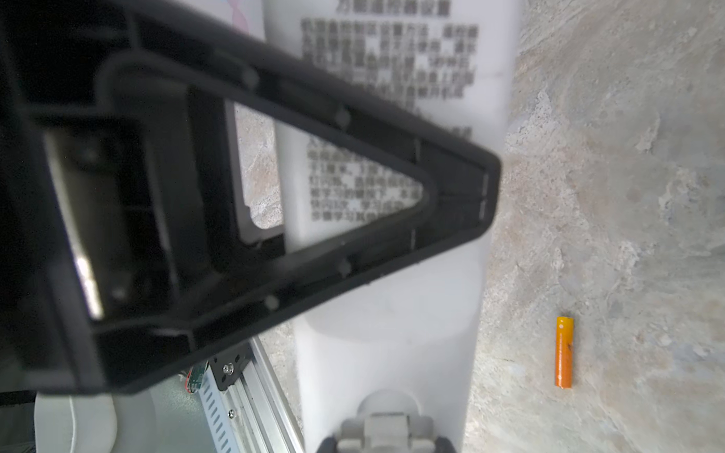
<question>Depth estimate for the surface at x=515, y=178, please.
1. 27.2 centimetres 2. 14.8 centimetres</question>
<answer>1</answer>
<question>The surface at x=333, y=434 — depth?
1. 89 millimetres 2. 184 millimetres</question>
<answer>1</answer>
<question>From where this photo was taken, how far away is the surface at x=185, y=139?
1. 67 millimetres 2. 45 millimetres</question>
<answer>1</answer>
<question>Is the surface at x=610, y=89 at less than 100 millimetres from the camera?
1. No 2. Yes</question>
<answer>1</answer>
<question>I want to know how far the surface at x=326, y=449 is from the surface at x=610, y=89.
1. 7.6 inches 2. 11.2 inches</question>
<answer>2</answer>
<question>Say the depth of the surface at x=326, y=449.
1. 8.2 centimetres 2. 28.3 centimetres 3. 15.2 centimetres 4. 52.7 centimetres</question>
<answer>1</answer>
